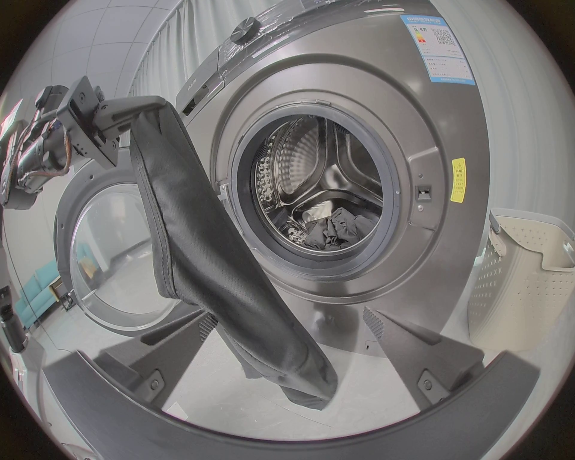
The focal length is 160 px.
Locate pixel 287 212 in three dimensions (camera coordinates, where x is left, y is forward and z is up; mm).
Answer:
(4, 623, 69)

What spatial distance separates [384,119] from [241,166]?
266 mm

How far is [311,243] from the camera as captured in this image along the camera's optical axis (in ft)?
1.454

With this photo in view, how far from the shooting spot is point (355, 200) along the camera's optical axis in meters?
0.490

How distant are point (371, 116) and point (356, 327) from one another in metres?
0.414

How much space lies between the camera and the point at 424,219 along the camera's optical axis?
171mm

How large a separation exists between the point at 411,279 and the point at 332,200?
375 millimetres

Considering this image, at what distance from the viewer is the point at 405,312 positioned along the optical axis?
0.235 meters

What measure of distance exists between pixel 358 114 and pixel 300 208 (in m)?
0.461

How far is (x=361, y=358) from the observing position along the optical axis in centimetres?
35.1

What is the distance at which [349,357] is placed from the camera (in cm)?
36.8

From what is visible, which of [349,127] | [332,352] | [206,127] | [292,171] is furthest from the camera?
[292,171]

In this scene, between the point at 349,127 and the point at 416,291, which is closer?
the point at 349,127

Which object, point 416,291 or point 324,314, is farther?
point 324,314

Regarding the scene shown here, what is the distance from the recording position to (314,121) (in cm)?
44.9

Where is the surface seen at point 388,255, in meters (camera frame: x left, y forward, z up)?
(-0.160, 0.220, -0.041)

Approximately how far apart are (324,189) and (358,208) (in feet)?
0.437

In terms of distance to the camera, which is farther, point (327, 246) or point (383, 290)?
point (327, 246)

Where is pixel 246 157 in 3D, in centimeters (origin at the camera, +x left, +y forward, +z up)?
(8.4, 29.1, 14.7)

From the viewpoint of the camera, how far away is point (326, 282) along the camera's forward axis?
1.014 ft

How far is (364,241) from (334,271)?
8.8 cm

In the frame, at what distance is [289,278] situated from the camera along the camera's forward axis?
0.363 m

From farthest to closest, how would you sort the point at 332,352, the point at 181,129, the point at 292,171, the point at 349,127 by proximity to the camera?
1. the point at 292,171
2. the point at 332,352
3. the point at 349,127
4. the point at 181,129
